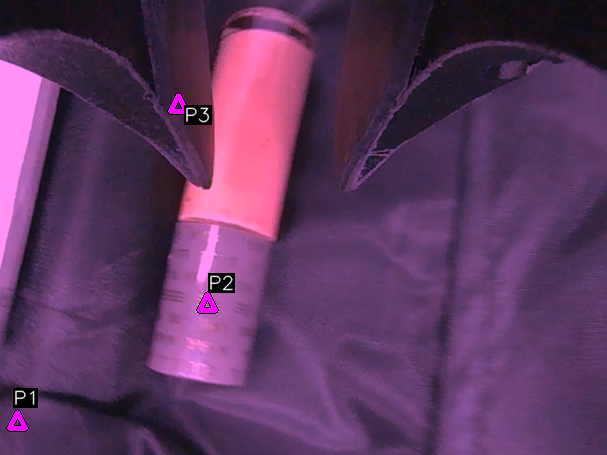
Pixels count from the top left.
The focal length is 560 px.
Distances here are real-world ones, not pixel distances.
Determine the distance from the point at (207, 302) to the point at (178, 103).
Straight line: 8.1 centimeters.
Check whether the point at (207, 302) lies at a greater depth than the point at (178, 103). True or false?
true
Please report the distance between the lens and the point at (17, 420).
Close to 13.4 centimeters.
